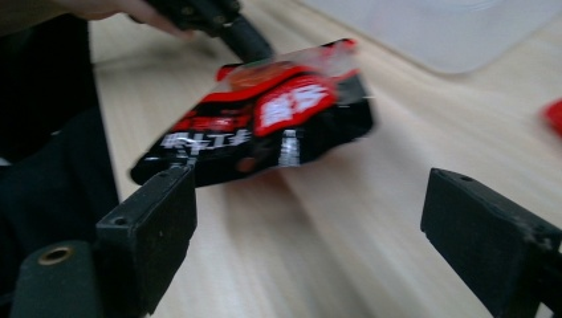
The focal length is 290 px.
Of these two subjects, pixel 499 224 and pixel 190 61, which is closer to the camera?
pixel 499 224

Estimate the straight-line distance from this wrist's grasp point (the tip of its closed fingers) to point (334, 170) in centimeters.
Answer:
6.0

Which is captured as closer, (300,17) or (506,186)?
(506,186)

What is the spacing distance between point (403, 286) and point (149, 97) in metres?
0.251

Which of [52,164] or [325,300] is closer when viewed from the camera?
[325,300]

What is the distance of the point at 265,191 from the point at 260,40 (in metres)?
0.117

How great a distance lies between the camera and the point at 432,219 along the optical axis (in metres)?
0.094

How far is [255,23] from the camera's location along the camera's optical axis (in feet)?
0.937

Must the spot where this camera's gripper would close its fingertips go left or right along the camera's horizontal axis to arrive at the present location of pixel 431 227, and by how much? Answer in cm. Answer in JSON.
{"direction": "right", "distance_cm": 4.1}

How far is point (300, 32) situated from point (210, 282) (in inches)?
8.42

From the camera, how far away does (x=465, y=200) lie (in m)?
0.078

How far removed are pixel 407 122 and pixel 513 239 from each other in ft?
0.388

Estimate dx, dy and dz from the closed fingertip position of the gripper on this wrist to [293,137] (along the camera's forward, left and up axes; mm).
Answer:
(19, 3, 19)

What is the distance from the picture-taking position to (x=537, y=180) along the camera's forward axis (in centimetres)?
13.4

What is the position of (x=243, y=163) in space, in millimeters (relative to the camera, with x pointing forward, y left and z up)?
(137, 18, -2)

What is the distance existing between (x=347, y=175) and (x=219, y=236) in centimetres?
8.1

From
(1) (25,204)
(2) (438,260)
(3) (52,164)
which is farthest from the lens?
(3) (52,164)

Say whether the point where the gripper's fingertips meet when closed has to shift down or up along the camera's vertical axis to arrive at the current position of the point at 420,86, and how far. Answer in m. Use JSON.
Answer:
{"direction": "up", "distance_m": 0.055}

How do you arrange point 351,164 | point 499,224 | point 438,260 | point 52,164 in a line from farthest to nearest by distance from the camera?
point 52,164, point 351,164, point 438,260, point 499,224

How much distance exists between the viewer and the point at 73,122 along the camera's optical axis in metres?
0.330

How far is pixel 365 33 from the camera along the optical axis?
222 millimetres

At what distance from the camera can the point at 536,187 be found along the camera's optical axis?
0.133m

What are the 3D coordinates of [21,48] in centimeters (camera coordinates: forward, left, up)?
(32.3, 29.1, 12.6)

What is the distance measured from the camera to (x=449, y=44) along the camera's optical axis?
188mm

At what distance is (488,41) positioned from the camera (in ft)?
0.598

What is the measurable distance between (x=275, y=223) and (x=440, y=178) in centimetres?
9.3

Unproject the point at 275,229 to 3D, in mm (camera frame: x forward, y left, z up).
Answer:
(157, 3, -38)
